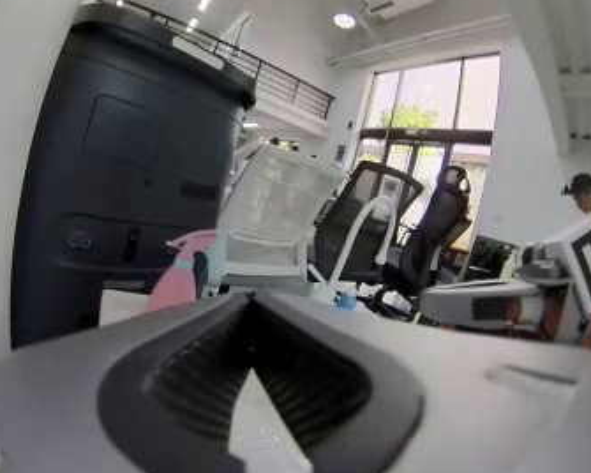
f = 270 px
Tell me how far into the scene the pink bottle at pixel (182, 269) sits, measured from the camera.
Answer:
407 mm or so.
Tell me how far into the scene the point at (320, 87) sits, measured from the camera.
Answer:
5913 mm or so.
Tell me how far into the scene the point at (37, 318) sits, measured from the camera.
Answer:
429 mm or so.
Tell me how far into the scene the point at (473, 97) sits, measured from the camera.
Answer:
4066 mm or so.
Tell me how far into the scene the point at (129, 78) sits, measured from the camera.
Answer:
400 mm or so.
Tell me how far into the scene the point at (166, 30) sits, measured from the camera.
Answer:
360 mm or so.
